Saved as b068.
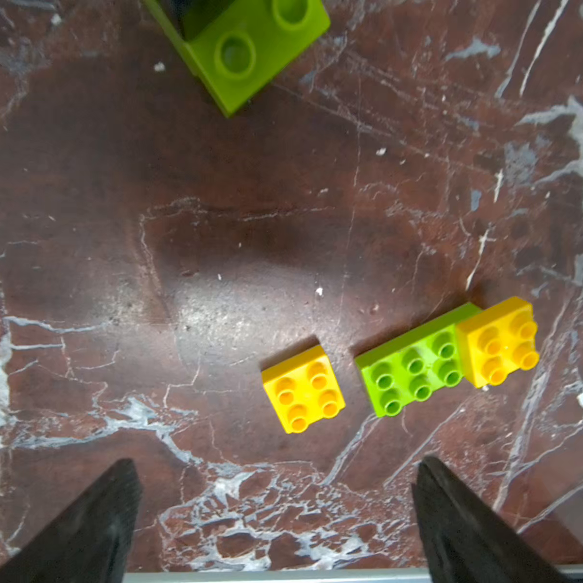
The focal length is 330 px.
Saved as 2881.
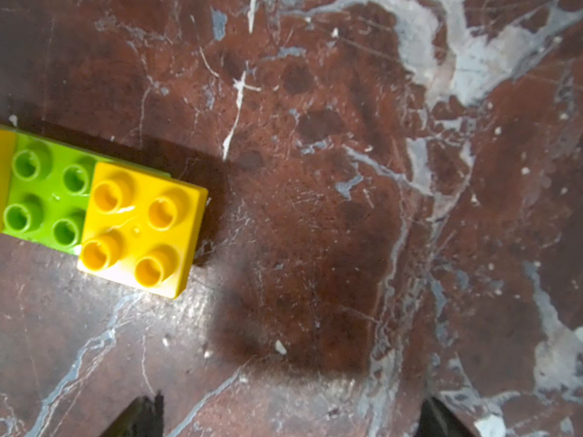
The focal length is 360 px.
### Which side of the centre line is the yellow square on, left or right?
left

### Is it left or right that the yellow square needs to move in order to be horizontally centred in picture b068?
left

